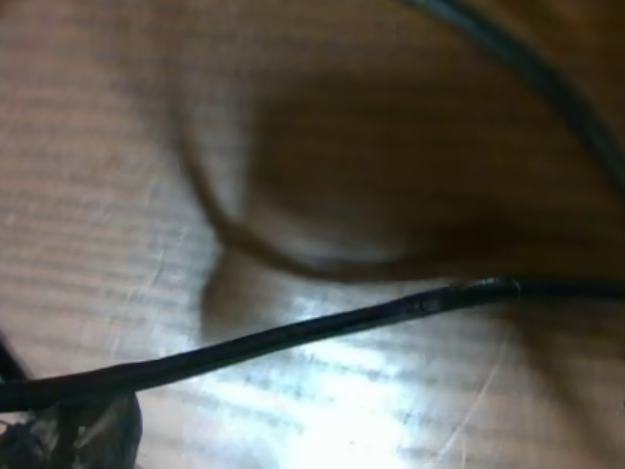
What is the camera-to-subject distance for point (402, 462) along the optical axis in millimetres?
118

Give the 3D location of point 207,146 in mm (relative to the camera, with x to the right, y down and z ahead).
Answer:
(-22, -19, 109)

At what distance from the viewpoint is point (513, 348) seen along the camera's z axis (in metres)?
0.106

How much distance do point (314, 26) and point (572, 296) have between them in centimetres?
7.8

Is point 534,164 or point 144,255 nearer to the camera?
point 534,164

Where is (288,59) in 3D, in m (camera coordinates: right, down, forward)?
(-0.004, -0.035, 0.101)

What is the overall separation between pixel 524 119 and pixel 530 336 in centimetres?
4.7

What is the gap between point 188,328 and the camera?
12.0cm

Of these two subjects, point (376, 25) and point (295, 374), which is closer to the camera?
point (376, 25)

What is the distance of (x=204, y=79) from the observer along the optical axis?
106 mm

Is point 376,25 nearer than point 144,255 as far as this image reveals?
Yes

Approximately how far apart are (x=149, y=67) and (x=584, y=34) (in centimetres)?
8.8

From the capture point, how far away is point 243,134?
10.7 cm

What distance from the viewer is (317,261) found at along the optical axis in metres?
0.110

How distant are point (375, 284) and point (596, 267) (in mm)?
48

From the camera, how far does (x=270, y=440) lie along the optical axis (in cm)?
12.3

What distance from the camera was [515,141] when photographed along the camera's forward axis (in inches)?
3.77

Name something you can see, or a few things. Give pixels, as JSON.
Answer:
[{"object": "black cable", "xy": [345, 321]}]
